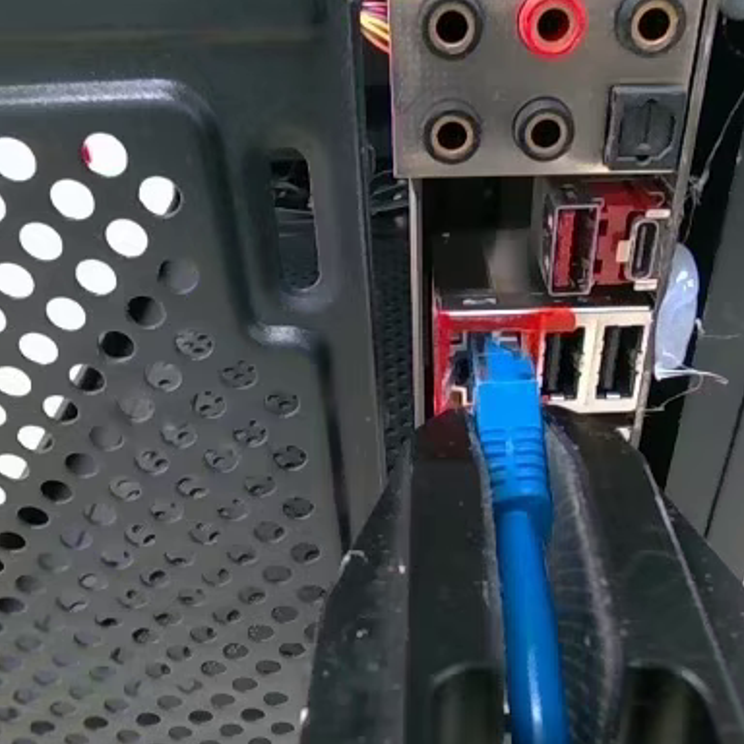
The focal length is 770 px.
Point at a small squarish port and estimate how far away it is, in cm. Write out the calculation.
Position in the image: (620, 340)
Endpoints: (615, 398), (624, 327)
Size in pixels = sqrt((624 - 615)^2 + (398 - 327)^2) = 72 px
True size ≈ 1.1 cm
Depth = focal length * true size / size in pixels = 770 * 1.1 / 72 = 11.8 cm
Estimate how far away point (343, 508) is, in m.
0.132
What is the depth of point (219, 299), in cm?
10.7
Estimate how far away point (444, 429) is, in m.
0.092
